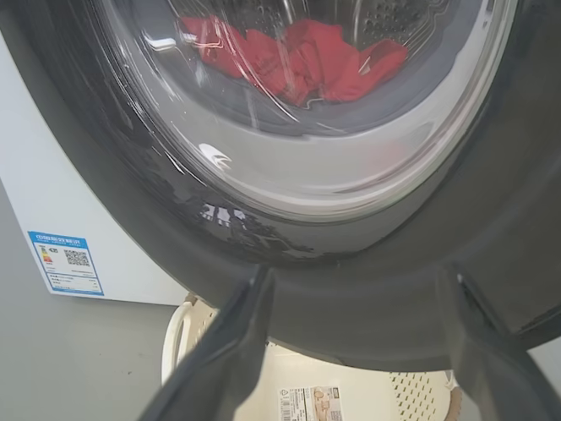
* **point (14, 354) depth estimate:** 22.6 inches
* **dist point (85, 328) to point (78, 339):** 0.7 inches
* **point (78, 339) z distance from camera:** 23.6 inches
